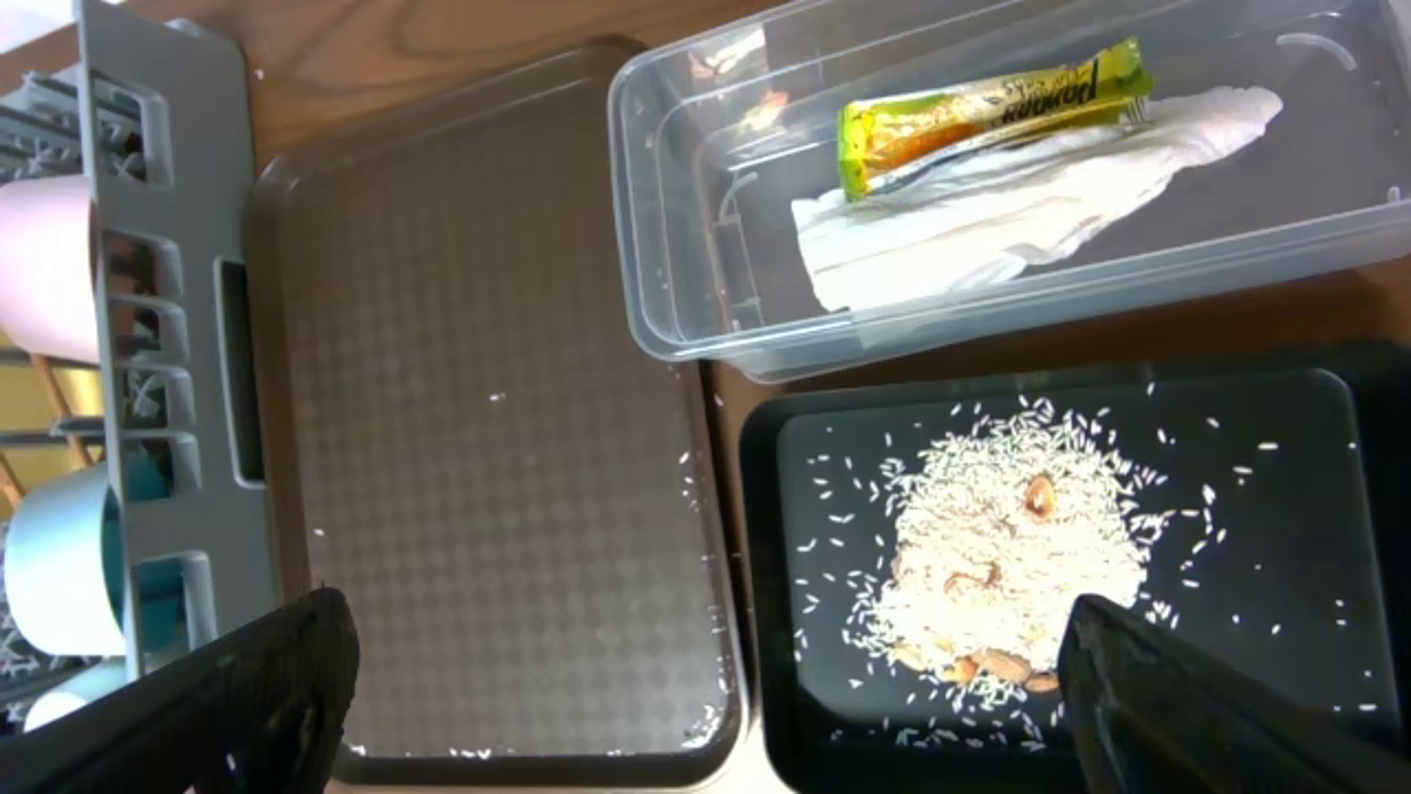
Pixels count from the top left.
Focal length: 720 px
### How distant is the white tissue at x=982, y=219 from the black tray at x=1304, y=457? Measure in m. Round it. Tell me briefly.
Roughly 0.17 m in a straight line.

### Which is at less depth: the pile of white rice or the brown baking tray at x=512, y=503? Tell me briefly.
Going with the pile of white rice.

